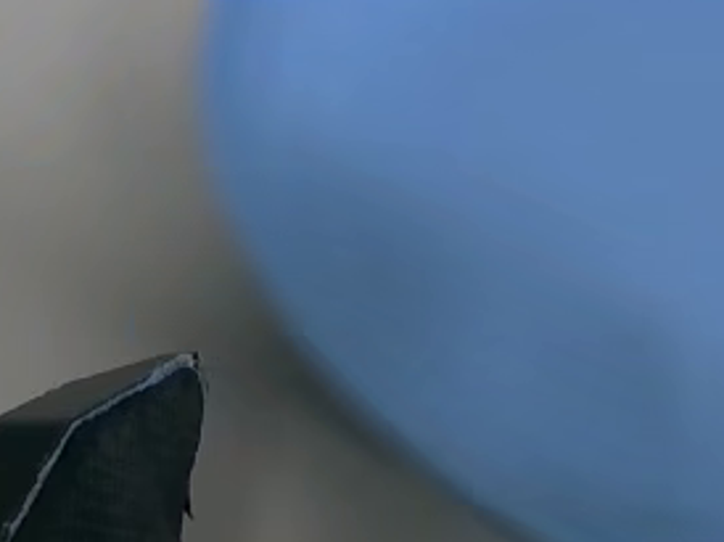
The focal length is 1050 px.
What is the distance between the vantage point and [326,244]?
0.499 feet

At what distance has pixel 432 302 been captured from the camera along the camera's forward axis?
0.490 ft

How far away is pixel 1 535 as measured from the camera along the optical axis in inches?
2.65

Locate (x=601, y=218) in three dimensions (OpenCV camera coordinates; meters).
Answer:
(0.039, -0.009, 0.165)

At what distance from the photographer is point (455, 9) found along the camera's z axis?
0.192 metres

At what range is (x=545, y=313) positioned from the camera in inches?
5.94

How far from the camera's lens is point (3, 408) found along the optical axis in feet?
0.428

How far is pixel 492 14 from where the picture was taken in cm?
19.4

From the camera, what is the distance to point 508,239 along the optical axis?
16.0 centimetres

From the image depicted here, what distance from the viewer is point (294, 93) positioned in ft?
0.553

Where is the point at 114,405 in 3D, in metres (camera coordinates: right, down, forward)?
(-0.019, 0.011, 0.084)

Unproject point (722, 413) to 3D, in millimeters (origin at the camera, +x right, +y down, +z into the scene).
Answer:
(50, 20, 141)
